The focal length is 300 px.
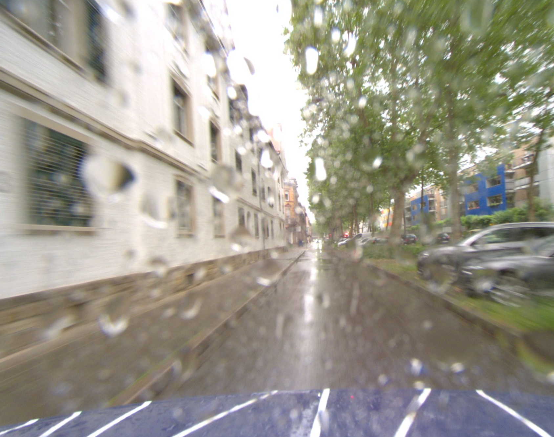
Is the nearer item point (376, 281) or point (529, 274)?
point (529, 274)

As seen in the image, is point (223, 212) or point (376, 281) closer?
point (376, 281)

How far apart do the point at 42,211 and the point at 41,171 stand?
62cm

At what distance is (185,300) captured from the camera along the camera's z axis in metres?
8.50

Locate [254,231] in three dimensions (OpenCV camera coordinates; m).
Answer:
(-1.32, 0.93, 20.02)

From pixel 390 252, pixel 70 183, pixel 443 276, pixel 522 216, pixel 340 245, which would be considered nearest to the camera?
pixel 70 183

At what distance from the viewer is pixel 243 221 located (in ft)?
56.9

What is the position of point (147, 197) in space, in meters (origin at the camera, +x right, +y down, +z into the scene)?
(-3.01, -0.47, 7.85)

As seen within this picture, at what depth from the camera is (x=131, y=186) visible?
24.6 feet

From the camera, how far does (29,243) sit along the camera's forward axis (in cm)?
496

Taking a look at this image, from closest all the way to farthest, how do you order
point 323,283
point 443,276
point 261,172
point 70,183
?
point 70,183, point 443,276, point 323,283, point 261,172

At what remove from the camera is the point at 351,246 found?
92.9ft

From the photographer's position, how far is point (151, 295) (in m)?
7.46

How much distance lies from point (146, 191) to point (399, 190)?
15.2m

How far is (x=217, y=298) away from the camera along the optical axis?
8.52m

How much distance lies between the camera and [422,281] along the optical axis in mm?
8144

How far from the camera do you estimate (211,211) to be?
1199 cm

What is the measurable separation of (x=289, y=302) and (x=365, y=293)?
82.3 inches

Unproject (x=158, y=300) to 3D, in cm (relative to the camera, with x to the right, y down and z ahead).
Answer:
(-280, 201, 774)

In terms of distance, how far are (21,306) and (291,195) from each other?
50.5m

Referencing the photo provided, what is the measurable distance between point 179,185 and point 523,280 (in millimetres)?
8921

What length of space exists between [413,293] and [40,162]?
778 centimetres

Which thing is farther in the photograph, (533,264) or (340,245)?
(340,245)
